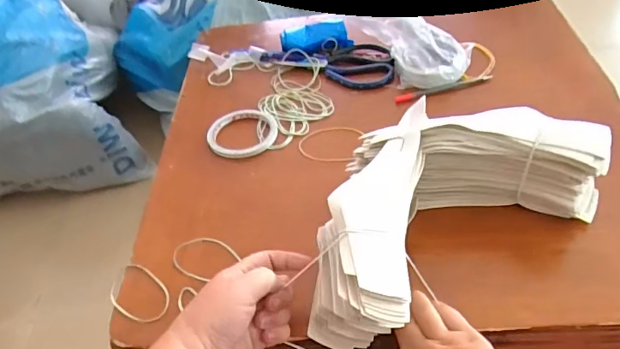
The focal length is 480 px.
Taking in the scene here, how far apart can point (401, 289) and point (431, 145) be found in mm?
161

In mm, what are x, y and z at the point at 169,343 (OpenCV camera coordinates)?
(-108, 129, 369)

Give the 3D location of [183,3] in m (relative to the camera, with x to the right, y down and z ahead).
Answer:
(-0.317, -0.429, 1.213)

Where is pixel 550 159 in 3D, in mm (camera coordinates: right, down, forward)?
(232, -14, 466)

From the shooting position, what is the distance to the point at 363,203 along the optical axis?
0.425 metres

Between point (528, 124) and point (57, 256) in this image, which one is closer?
point (528, 124)

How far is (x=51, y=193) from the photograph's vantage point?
3.940ft

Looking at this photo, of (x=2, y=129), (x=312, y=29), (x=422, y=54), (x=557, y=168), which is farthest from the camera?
(x=2, y=129)

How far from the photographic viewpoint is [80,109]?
1063 millimetres

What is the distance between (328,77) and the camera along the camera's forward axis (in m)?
0.724

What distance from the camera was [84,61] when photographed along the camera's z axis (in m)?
1.156

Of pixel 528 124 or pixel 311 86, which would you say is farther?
pixel 311 86

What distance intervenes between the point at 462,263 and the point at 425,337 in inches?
4.81

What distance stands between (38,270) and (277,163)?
751 millimetres

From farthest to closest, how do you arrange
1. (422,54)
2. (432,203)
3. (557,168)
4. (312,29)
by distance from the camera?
(312,29) > (422,54) > (432,203) > (557,168)

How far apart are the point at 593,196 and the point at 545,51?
0.987ft

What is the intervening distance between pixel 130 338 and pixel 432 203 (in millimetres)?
341

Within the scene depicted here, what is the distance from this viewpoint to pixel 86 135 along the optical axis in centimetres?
108.2

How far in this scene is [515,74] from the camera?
26.81 inches

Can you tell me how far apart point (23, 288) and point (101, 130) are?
1.272ft

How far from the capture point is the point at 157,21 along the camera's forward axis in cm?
121.9

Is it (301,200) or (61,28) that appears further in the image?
(61,28)

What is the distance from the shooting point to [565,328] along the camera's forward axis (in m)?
0.441
